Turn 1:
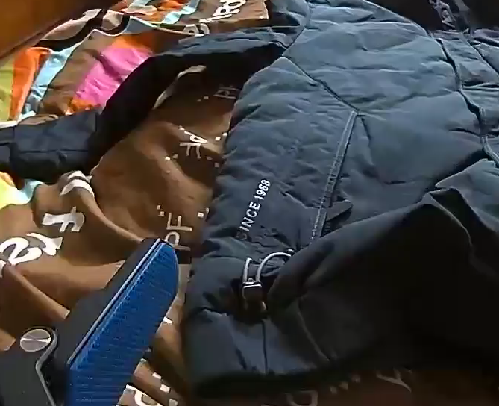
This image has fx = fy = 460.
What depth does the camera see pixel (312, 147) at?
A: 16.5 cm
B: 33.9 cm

B

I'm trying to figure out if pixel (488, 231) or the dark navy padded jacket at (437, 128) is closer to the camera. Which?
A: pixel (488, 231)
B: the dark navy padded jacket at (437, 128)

A

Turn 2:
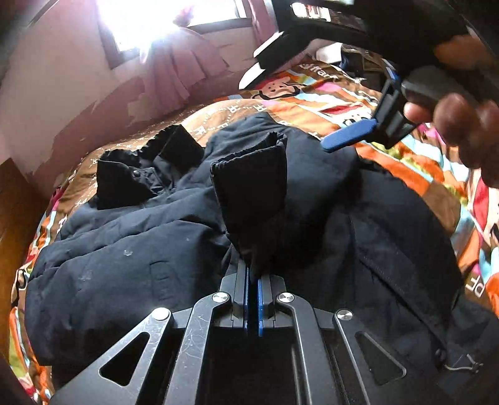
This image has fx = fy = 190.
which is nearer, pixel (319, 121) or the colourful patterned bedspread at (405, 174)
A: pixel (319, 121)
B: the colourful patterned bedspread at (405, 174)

B

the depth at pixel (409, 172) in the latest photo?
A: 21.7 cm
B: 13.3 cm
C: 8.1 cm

A

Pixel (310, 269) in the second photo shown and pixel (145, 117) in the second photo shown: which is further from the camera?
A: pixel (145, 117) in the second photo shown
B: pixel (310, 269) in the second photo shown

A

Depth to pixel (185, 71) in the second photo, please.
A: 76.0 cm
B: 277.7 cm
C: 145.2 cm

A

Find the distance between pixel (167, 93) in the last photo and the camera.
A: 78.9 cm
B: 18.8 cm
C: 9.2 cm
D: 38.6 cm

A

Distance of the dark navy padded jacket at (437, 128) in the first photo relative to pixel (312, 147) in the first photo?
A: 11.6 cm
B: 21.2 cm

A

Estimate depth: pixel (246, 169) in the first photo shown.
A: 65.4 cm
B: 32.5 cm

B

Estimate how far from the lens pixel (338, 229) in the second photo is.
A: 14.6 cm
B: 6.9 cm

A

